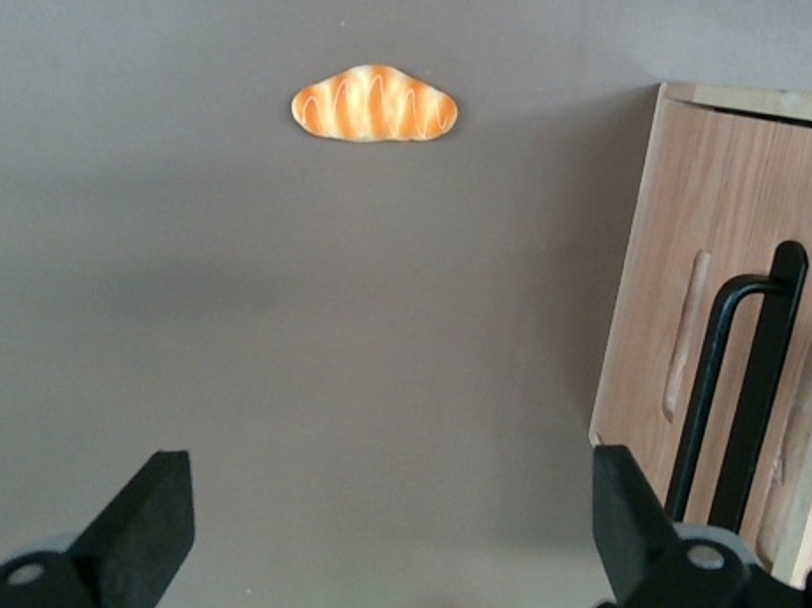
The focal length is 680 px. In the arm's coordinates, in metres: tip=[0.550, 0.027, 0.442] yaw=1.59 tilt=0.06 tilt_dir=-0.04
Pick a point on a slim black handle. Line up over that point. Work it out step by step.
Slim black handle: at (753, 383)
Where the gripper would land: (424, 156)
Error right in the image ≈ 0.179 m
Error up in the image ≈ -0.085 m
Image right, in the arm's axes = (cos(yaw), sin(yaw)) = (cos(1.59), sin(1.59)) = (-0.019, 1.000)
Image up, in the arm's axes = (-sin(yaw), cos(yaw)) = (-1.000, -0.019)
Move = error right * image right + error up * image up = 0.179 * (-0.019, 1.000) + (-0.085) * (-1.000, -0.019) = (0.082, 0.181) m
Goal = tip + move = (0.550, 0.027) + (0.082, 0.181) = (0.632, 0.208) m
Length of the move = sqrt(0.082^2 + 0.181^2) = 0.199 m
Lined up before the move (within 0.02 m)? 0.199 >= 0.02, so no
